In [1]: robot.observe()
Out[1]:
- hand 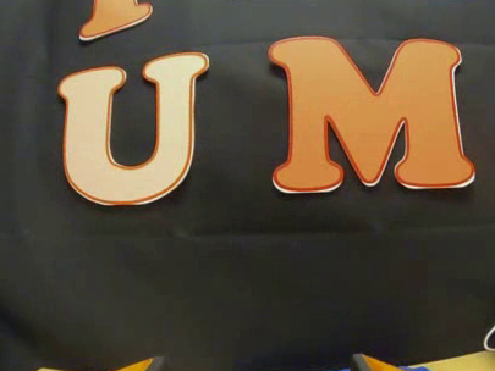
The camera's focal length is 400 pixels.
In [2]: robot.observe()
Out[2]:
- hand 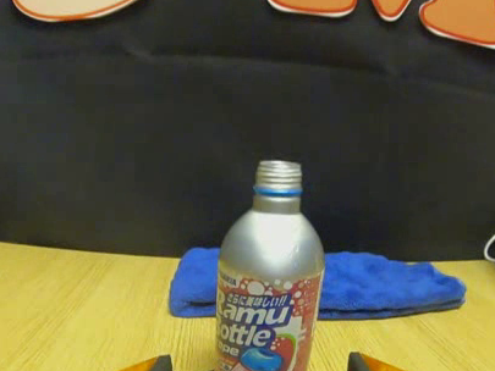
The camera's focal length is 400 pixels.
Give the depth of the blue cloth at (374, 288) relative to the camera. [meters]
That's 0.409 metres.
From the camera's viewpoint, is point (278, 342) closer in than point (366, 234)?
yes
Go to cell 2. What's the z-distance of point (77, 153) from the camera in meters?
Maybe 0.511 metres.
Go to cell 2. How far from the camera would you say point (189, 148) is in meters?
Somewhere near 0.511 metres.
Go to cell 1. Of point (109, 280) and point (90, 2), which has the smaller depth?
Point (109, 280).
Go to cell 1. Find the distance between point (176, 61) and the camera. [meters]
Approximately 0.739 metres.
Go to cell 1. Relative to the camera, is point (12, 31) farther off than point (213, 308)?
yes
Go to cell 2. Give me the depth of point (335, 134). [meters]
0.508 metres or so.
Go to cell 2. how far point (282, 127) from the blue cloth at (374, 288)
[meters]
Estimated: 0.256 metres.
